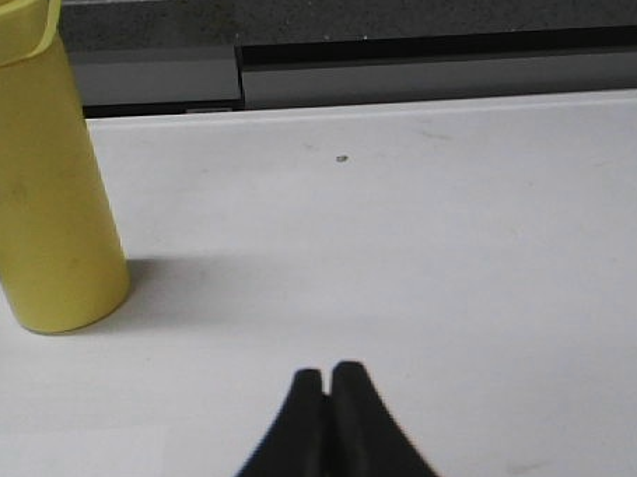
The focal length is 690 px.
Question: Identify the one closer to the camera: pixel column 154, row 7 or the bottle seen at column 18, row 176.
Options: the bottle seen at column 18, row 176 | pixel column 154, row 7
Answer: the bottle seen at column 18, row 176

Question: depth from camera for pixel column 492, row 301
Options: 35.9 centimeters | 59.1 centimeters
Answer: 35.9 centimeters

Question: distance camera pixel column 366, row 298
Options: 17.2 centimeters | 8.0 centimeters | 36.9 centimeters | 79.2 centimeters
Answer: 36.9 centimeters

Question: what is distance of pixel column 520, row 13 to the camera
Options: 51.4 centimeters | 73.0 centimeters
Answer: 51.4 centimeters

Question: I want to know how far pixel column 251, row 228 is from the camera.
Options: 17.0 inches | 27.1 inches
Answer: 17.0 inches

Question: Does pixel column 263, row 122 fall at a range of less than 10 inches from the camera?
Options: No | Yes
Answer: No

